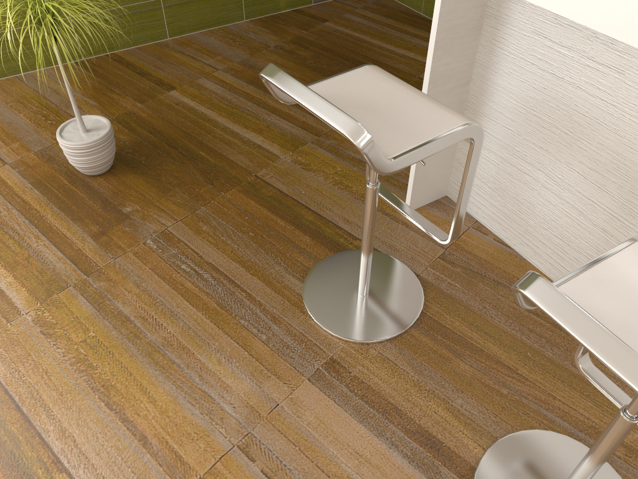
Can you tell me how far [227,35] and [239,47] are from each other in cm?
19

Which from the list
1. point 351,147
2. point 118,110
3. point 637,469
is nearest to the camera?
point 637,469

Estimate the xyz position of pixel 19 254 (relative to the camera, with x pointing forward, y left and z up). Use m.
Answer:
(2.06, 1.12, -0.06)

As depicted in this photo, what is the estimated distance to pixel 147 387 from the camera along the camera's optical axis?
5.45 ft

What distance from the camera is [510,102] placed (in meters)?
1.84

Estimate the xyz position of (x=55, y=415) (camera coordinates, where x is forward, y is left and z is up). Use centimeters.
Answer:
(159, 76, -51)

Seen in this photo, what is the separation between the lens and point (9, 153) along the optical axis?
8.28 feet

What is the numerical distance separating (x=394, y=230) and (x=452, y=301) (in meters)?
0.40

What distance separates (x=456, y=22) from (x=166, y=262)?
1.29 metres

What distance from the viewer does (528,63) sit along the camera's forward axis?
5.66ft

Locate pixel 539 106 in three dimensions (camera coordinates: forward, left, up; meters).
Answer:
(1.75, -0.70, 0.42)

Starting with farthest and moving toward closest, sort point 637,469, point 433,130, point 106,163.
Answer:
point 106,163
point 637,469
point 433,130

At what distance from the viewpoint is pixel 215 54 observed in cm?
325

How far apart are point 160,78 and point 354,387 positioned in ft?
7.06

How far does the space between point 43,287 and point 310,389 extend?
1.03m

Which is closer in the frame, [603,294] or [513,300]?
[603,294]

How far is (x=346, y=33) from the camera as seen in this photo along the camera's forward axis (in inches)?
137

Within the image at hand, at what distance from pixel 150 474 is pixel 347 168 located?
1.48 metres

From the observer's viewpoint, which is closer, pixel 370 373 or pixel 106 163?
pixel 370 373

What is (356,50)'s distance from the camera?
3.30 metres

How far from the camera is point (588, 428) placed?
62.0 inches

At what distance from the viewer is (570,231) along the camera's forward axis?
1.83m

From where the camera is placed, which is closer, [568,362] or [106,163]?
[568,362]
